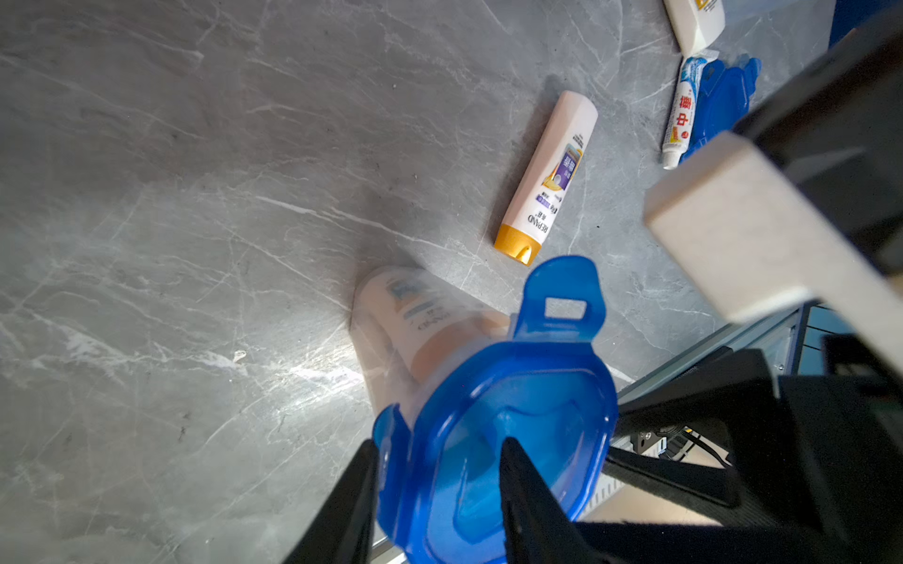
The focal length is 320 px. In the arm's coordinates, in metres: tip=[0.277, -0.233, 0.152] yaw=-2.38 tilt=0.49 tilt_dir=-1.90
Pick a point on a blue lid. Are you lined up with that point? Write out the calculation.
Blue lid: at (513, 414)
Spot straight below the gripper: (441, 455)
Gap right in the image ≈ 0.023 m
Gap up in the image ≈ 0.010 m
Image right, in the arm's axes = (cos(yaw), sin(yaw)) = (cos(-2.38), sin(-2.38)) = (-0.724, -0.690)
Image up, in the arm's axes = (-sin(yaw), cos(yaw)) = (0.690, -0.724)
Move = gap right · image right + gap up · image up = 0.023 · (-0.724, -0.690) + 0.010 · (0.690, -0.724) = (-0.010, -0.023) m
Goal = tip + move = (0.277, -0.233) + (-0.010, -0.023) = (0.267, -0.256) m
Distance to move = √((-0.010)² + (-0.023)²) = 0.025 m
Lined up (within 0.02 m)? 0.025 ≥ 0.02, so no
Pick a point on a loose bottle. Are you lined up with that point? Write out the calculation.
Loose bottle: at (547, 170)
Spot straight below the gripper: (441, 455)
Gap right in the image ≈ 0.137 m
Gap up in the image ≈ 0.085 m
Image right, in the arm's axes = (cos(yaw), sin(yaw)) = (cos(-2.38), sin(-2.38)) = (-0.724, -0.690)
Image up, in the arm's axes = (-sin(yaw), cos(yaw)) = (0.690, -0.724)
Move = gap right · image right + gap up · image up = 0.137 · (-0.724, -0.690) + 0.085 · (0.690, -0.724) = (-0.041, -0.156) m
Goal = tip + move = (0.277, -0.233) + (-0.041, -0.156) = (0.236, -0.389) m
Distance to move = √((-0.041)² + (-0.156)²) = 0.161 m
Lined up (within 0.02 m)? 0.161 ≥ 0.02, so no
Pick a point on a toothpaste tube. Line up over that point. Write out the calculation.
Toothpaste tube: at (680, 107)
Spot straight below the gripper: (441, 455)
Gap right in the image ≈ 0.303 m
Gap up in the image ≈ 0.141 m
Image right, in the arm's axes = (cos(yaw), sin(yaw)) = (cos(-2.38), sin(-2.38)) = (-0.724, -0.690)
Image up, in the arm's axes = (-sin(yaw), cos(yaw)) = (0.690, -0.724)
Move = gap right · image right + gap up · image up = 0.303 · (-0.724, -0.690) + 0.141 · (0.690, -0.724) = (-0.122, -0.311) m
Goal = tip + move = (0.277, -0.233) + (-0.122, -0.311) = (0.155, -0.544) m
Distance to move = √((-0.122)² + (-0.311)²) = 0.334 m
Lined up already (within 0.02 m)? 0.334 ≥ 0.02, so no
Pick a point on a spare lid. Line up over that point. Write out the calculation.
Spare lid: at (728, 92)
Spot straight below the gripper: (441, 455)
Gap right in the image ≈ 0.376 m
Gap up in the image ≈ 0.160 m
Image right, in the arm's axes = (cos(yaw), sin(yaw)) = (cos(-2.38), sin(-2.38)) = (-0.724, -0.690)
Image up, in the arm's axes = (-sin(yaw), cos(yaw)) = (0.690, -0.724)
Move = gap right · image right + gap up · image up = 0.376 · (-0.724, -0.690) + 0.160 · (0.690, -0.724) = (-0.162, -0.375) m
Goal = tip + move = (0.277, -0.233) + (-0.162, -0.375) = (0.115, -0.608) m
Distance to move = √((-0.162)² + (-0.375)²) = 0.408 m
Lined up already (within 0.02 m)? 0.408 ≥ 0.02, so no
